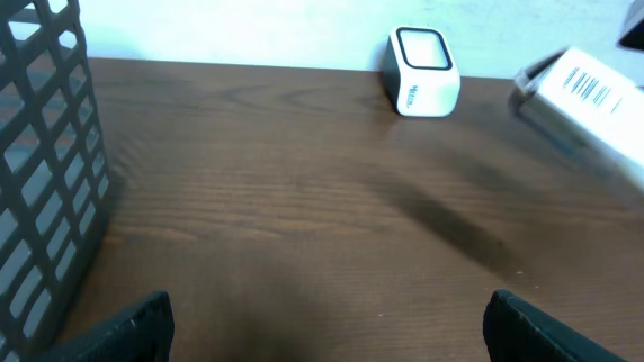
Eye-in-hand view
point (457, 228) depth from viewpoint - 37cm
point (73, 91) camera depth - 23cm
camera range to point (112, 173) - 37cm
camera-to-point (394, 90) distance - 51cm
